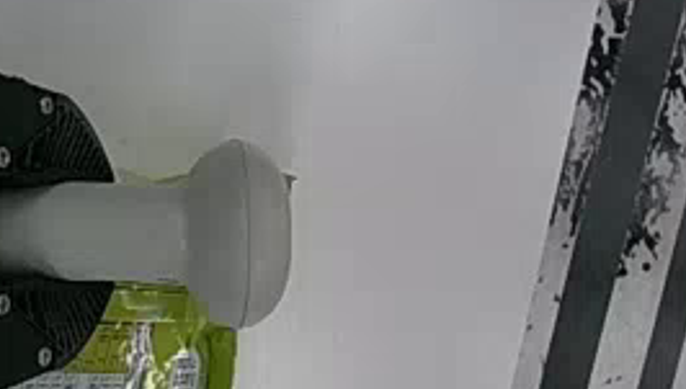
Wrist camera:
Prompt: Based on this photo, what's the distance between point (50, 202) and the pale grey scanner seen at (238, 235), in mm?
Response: ~65 mm

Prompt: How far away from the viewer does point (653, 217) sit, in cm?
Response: ~226.7 cm

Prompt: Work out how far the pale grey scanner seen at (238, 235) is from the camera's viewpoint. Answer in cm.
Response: ~17.8 cm

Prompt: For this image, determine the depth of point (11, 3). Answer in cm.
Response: ~23.8 cm

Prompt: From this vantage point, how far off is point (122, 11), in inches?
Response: ~10.5 in

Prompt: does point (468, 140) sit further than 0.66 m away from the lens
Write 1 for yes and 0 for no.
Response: 0

